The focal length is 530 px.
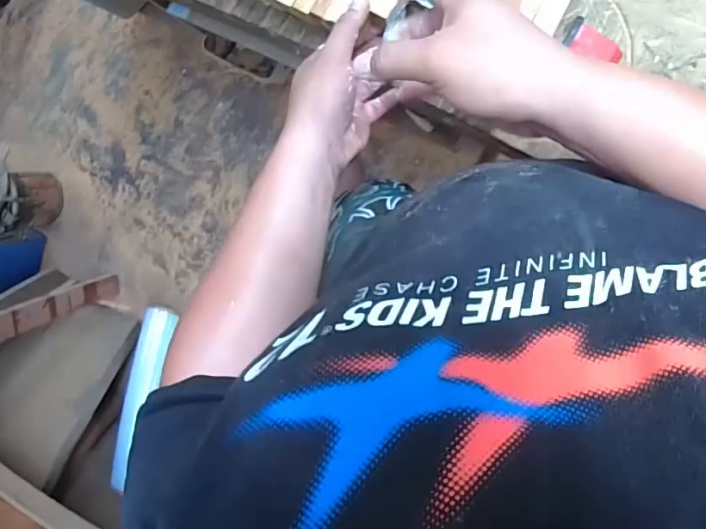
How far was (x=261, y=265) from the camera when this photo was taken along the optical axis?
384 millimetres

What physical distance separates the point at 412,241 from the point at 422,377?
110 mm

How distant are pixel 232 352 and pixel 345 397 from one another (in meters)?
0.178

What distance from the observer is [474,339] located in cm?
22.3

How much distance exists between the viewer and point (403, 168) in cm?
136.9

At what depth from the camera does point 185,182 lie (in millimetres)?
1420

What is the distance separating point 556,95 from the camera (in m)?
0.256

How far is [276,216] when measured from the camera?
0.395 metres

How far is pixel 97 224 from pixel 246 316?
1332 millimetres

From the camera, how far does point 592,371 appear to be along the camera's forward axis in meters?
0.188

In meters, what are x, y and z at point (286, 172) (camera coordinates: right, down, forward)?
(-0.053, -0.069, 0.403)

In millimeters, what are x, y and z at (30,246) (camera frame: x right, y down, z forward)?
(-1056, -58, 1473)

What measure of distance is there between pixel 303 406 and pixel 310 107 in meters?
0.265

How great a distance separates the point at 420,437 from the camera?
0.583 ft

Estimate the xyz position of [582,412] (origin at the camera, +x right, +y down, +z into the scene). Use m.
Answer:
(0.080, 0.054, 0.171)

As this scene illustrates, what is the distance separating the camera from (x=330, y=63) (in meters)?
0.402
